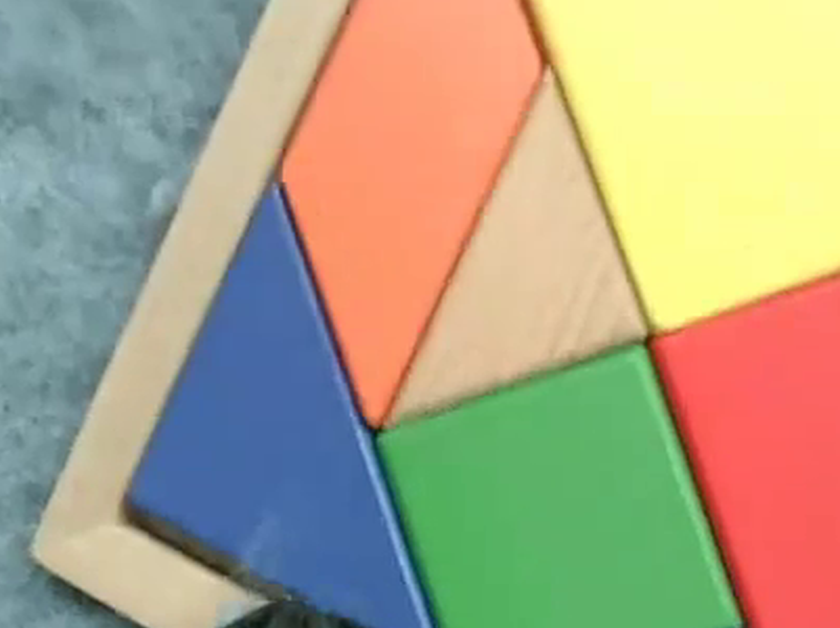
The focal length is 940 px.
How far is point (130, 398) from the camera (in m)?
0.125
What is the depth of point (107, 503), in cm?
12.6
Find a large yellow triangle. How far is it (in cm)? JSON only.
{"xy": [799, 114], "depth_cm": 11.1}
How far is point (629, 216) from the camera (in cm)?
11.4
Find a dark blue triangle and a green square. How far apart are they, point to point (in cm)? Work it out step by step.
Dark blue triangle: pixel (258, 461), depth: about 12.1 cm
Green square: pixel (547, 501), depth: about 11.4 cm
Offset across the image: about 3.6 cm
Depth offset = 12.1 - 11.4 = 0.7 cm
Total distance = sqrt(offset across the image^2 + depth offset^2) = sqrt(3.6^2 + 0.7^2) = 3.7 cm
